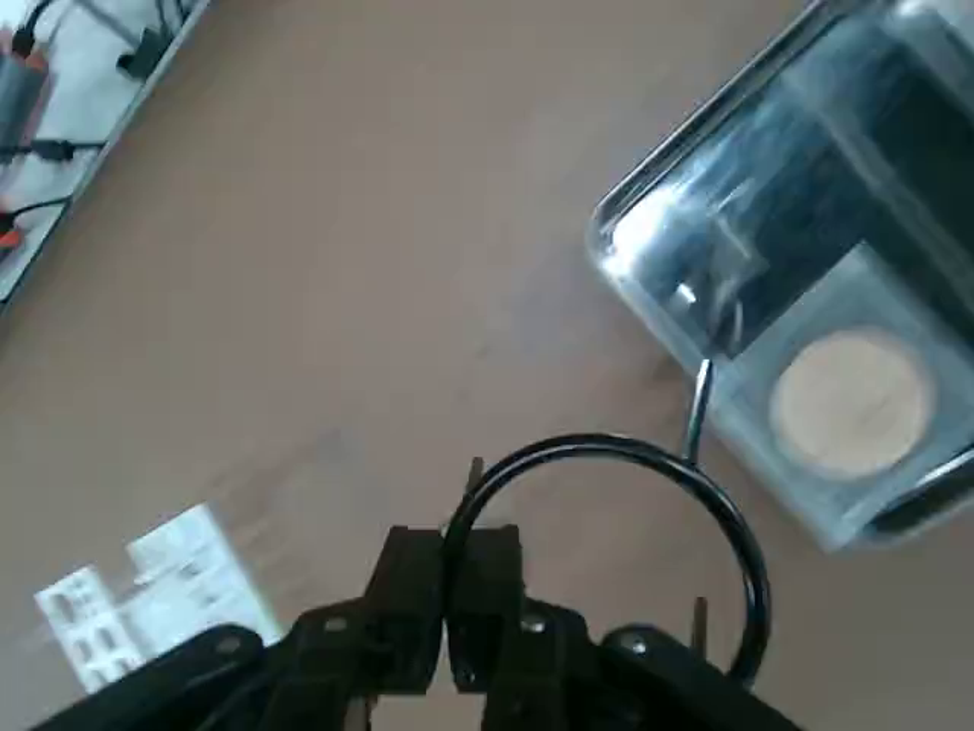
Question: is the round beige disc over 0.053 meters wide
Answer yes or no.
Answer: yes

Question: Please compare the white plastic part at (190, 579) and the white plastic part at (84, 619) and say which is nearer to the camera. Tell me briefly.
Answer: That would be the white plastic part at (84, 619).

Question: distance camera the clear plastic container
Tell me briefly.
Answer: Approximately 0.327 meters.

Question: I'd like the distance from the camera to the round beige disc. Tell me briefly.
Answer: About 0.336 meters from the camera.

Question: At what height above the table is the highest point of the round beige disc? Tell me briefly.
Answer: Its top is 0.018 meters up.

